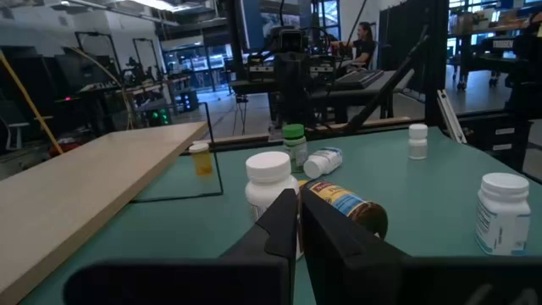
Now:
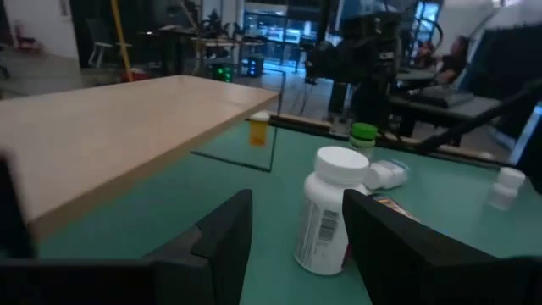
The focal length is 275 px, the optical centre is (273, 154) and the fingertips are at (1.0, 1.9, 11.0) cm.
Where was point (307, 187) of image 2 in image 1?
[248, 195]
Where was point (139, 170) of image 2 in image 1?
[87, 227]
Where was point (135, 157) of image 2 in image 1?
[81, 217]
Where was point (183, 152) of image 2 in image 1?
[125, 200]
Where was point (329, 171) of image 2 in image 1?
[260, 175]
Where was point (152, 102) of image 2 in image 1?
[87, 167]
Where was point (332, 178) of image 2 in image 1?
[264, 179]
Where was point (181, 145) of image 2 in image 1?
[121, 195]
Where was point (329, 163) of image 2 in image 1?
[257, 168]
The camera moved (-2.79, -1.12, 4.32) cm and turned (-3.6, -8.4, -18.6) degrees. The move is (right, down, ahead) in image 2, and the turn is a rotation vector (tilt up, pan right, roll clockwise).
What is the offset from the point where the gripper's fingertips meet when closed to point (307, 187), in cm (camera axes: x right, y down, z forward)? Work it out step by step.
Same point in image 1: (248, 195)
Lens distortion: small
With the camera's turn undone = (248, 195) rotated by (3.6, 8.4, 18.6) degrees = (279, 174)
Shift in x = 279 - 307 = -28 px
Pixels from centre = 279 - 273 = 6 px
Depth = (focal length × move right - pixels from centre × move ahead) / shift = (275 × (-2.79) - 6 × 4.32) / (-28) = (-767.25 - 25.92) / (-28) = -793.17 / (-28) = 28.3 cm
Right of the camera = (x - centre x) × depth / focal length = (307 - 273) × 28.3 / 275 = 3.5 cm
Down from the camera = (y - centre y) × depth / focal length = (187 - 154) × 28.3 / 275 = 3.4 cm
From the fingertips = (right, down, depth) - fingertips = (3.5, 3.4, 28.3) - (1.0, 1.9, 11.0) = (2.5, 1.5, 17.3) cm
Between the fingers? no
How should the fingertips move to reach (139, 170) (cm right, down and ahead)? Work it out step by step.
Same point in image 1: (87, 227)
Lens distortion: small
With the camera's turn undone = (87, 227) rotated by (3.6, 8.4, 18.6) degrees = (132, 153)
Shift in y = 153 - 170 = -17 px
Pixels from centre = 153 - 154 = -1 px
Depth = (focal length × move down - pixels from centre × move ahead) / shift = (275 × (-1.12) - (-1) × 4.32) / (-17) = (-308 - (-4.32)) / (-17) = -303.68 / (-17) = 17.9 cm
Right of the camera = (x - centre x) × depth / focal length = (139 - 273) × 17.9 / 275 = -8.7 cm
Down from the camera = (y - centre y) × depth / focal length = (170 - 154) × 17.9 / 275 = 1.0 cm
From the fingertips = (right, down, depth) - fingertips = (-8.7, 1.0, 17.9) - (1.0, 1.9, 11.0) = (-9.7, -0.9, 6.9) cm
Between the fingers? no
